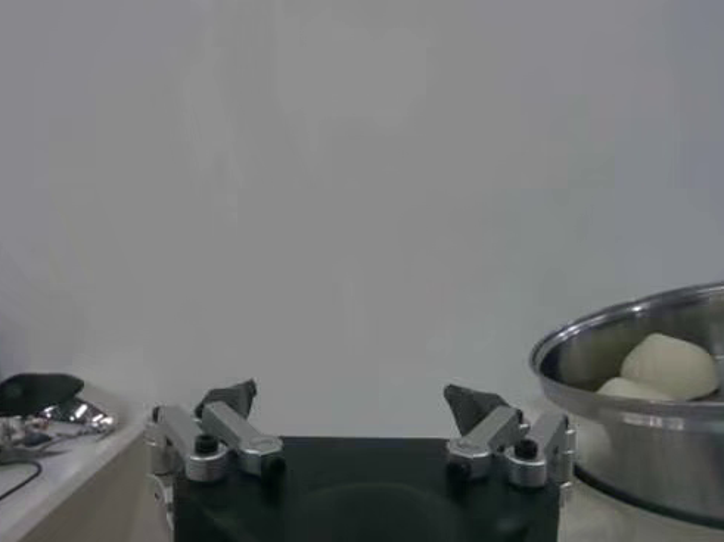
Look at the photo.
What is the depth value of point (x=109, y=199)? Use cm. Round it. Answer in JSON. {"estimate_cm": 68}
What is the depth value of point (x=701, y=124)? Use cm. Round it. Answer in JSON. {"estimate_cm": 68}
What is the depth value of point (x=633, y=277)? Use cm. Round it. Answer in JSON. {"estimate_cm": 69}
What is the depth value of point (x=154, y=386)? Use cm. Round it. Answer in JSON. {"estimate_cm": 70}
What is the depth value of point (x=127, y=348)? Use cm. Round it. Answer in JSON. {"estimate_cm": 69}
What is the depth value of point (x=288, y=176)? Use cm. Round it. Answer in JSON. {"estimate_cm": 69}
